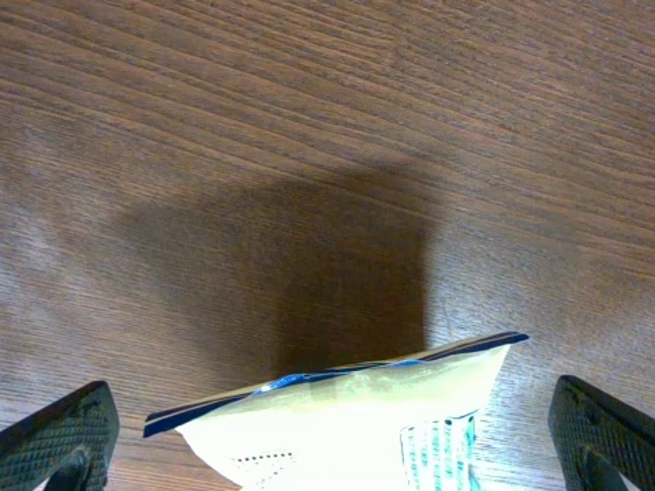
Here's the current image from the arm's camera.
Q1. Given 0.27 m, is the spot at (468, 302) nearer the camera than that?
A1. yes

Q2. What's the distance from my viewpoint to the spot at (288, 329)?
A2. Its depth is about 0.211 m.

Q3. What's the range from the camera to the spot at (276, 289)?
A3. Roughly 0.203 m.

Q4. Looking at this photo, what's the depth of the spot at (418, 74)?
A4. It's 0.170 m away.

